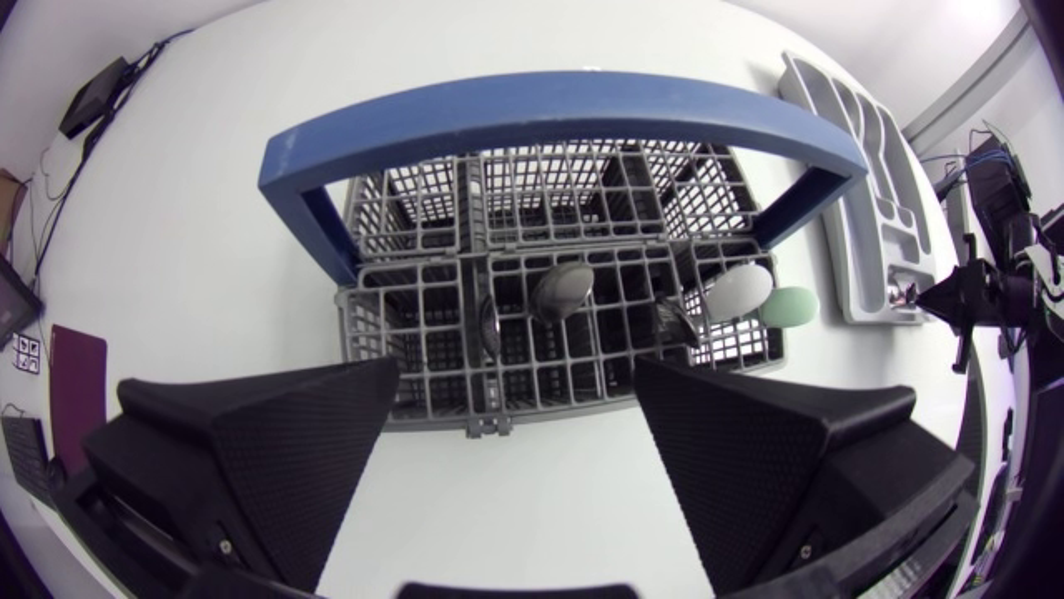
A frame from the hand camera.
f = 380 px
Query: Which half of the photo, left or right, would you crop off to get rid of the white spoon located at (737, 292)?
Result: right
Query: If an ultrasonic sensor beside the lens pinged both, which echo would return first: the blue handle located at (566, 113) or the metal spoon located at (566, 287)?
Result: the blue handle
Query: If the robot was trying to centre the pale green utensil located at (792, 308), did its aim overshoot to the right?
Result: no
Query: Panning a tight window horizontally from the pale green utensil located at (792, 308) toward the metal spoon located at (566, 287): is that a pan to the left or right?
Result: left
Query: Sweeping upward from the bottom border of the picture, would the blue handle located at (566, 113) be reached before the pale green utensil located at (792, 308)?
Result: no
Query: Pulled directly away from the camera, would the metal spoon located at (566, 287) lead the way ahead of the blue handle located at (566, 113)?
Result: yes
